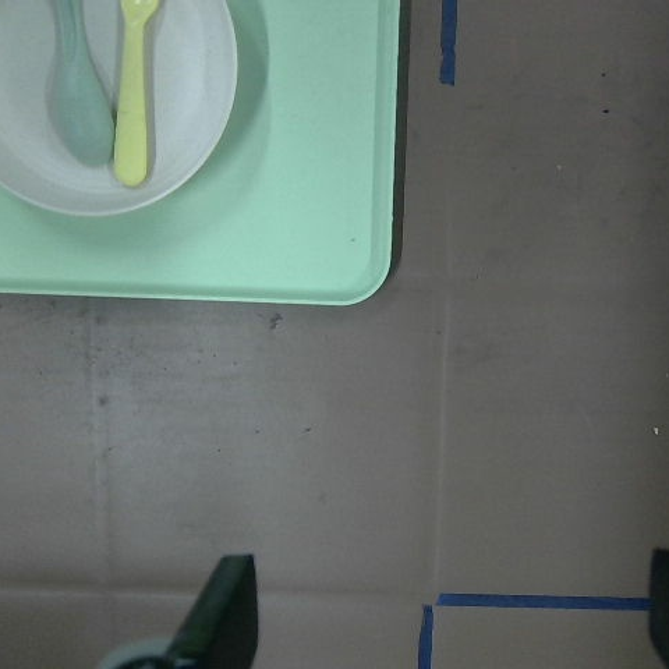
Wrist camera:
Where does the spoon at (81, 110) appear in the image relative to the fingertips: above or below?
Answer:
above
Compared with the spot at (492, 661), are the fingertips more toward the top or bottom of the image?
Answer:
top
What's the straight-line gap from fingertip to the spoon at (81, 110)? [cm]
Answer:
40.5 cm
